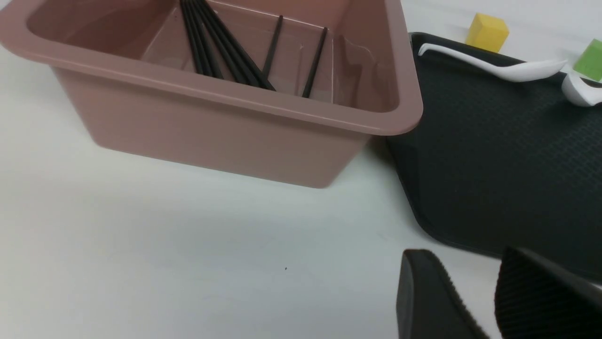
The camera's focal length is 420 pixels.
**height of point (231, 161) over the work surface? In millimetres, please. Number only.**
16

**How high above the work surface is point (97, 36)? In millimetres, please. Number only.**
45

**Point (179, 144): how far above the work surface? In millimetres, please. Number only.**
23

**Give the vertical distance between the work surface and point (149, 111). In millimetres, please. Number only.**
51

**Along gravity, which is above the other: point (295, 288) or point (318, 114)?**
point (318, 114)

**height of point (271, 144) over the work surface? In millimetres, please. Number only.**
43

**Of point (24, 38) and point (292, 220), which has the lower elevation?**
point (292, 220)

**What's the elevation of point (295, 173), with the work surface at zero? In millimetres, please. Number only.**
16

